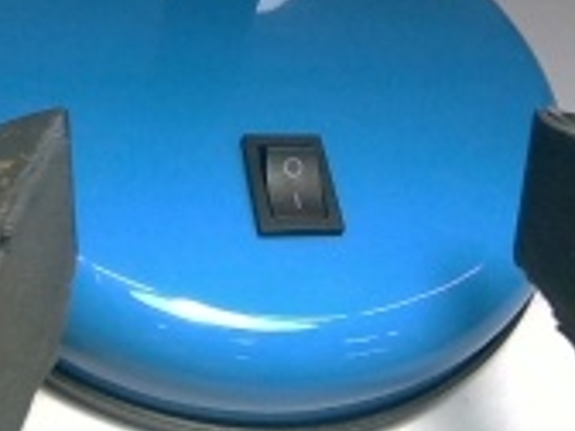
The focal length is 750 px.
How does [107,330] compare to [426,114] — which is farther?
[426,114]

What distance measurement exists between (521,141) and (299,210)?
0.054 meters

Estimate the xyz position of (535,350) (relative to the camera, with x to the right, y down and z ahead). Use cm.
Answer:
(5.0, 2.7, 15.8)

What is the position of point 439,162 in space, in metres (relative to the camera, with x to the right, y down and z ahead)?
(0.029, -0.011, 0.147)

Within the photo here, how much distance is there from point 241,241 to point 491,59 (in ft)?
0.253

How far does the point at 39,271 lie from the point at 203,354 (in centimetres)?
4.5

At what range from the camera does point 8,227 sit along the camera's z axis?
0.233 feet

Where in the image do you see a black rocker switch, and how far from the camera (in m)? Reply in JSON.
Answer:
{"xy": [292, 186], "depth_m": 0.133}

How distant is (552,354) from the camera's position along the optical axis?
0.519 feet

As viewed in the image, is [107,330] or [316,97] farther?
[316,97]

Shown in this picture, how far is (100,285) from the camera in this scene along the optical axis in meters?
0.119

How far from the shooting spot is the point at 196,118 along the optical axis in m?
0.138

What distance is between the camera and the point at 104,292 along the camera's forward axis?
0.119 meters

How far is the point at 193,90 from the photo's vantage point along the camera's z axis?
142 mm

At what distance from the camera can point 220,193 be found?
0.131 m

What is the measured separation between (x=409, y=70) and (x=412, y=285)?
0.051 m

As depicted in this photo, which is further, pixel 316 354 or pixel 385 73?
pixel 385 73

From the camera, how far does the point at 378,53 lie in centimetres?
15.9
